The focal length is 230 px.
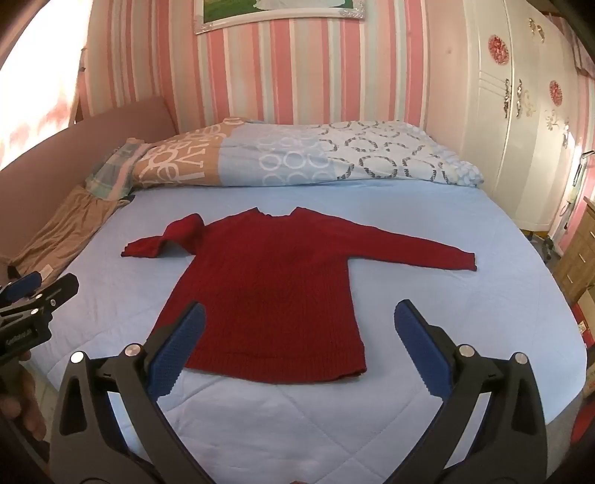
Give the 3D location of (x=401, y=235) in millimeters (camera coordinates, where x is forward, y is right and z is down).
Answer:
(640, 311, -7)

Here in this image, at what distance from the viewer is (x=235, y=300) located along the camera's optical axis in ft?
1.537

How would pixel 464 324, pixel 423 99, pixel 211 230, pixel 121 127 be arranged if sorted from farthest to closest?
pixel 423 99 → pixel 121 127 → pixel 211 230 → pixel 464 324

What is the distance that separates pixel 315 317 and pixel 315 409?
182mm

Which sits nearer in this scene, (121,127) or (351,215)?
(351,215)

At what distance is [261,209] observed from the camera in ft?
2.625

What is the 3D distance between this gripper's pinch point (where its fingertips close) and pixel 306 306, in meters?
0.339

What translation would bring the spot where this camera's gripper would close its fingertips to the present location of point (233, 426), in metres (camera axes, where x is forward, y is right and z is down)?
(0.132, -0.104, 0.262)

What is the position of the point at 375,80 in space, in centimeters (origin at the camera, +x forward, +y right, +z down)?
(139.2, 59.5, -121.3)

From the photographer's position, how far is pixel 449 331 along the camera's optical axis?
0.373m

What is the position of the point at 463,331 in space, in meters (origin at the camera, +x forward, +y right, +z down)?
(0.363, 0.352, 0.199)

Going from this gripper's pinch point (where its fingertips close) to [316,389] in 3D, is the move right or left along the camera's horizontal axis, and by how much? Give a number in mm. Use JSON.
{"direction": "right", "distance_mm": 29}

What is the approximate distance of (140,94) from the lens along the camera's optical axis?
4.275 feet

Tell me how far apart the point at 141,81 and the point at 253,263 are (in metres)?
1.981

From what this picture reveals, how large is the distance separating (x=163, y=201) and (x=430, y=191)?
3.877ft

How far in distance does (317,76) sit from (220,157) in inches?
43.79

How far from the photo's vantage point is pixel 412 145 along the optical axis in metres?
1.027

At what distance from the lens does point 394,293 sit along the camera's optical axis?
0.475 m

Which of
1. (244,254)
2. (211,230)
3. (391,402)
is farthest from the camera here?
(211,230)

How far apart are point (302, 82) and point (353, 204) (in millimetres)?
1272

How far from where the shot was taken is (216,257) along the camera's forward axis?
1.926 feet

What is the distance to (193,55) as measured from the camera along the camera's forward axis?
1312mm

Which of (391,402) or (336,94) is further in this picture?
(336,94)

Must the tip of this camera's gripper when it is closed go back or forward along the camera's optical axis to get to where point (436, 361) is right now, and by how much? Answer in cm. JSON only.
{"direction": "back", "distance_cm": 6.5}

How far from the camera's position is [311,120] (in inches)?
65.33

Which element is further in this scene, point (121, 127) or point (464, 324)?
point (121, 127)

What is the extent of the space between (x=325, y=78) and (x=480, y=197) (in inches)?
53.39
